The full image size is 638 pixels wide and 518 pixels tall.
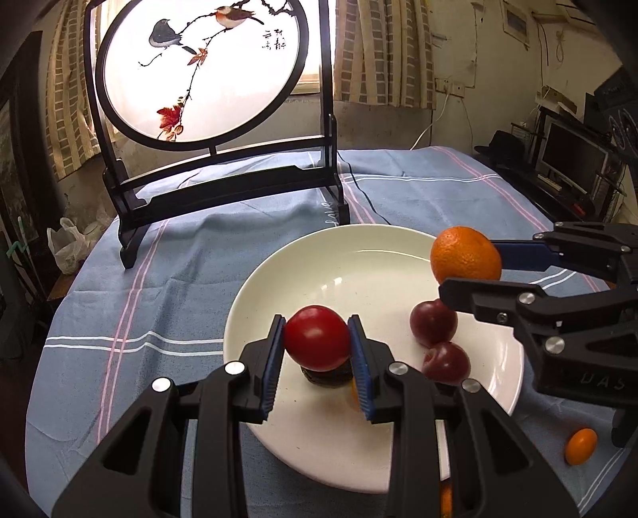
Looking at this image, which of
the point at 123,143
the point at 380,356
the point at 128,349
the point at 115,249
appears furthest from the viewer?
the point at 123,143

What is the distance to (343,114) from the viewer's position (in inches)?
35.35

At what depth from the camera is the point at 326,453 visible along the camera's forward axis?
0.12 metres

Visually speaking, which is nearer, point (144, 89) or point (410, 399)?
point (410, 399)

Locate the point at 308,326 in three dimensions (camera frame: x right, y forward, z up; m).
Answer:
(-0.003, 0.103, -0.028)

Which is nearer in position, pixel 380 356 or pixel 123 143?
pixel 380 356

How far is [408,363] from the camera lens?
0.18 m

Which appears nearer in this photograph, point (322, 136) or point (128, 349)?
point (128, 349)

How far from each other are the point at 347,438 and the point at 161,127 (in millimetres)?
397

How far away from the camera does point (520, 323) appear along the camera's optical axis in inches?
2.62

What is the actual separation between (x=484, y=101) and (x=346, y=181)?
3.802ft

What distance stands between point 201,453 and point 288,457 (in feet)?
0.31

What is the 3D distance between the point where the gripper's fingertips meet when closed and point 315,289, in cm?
10.9

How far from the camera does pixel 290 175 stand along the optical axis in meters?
0.35

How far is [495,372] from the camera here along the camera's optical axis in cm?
15.0

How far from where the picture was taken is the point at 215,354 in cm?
19.6

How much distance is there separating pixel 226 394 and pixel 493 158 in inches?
52.68

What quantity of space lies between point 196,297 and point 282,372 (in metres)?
0.14

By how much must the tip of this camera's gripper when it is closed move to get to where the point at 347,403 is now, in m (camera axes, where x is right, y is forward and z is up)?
(0.023, 0.027, -0.069)

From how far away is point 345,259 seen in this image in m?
0.26

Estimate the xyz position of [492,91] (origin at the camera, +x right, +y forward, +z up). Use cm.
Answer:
(93.7, 79.8, 90.5)

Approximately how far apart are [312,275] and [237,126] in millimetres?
228

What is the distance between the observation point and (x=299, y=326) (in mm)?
104

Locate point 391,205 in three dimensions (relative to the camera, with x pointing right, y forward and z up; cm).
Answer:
(12.1, 37.0, 9.1)

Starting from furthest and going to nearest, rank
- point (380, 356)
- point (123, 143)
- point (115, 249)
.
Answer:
point (123, 143) → point (115, 249) → point (380, 356)

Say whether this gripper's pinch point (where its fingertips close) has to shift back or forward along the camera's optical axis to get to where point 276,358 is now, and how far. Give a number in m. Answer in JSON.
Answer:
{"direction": "back", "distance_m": 0.039}

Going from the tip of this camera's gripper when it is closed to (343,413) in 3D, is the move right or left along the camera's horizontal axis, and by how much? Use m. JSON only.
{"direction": "right", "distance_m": 0.020}
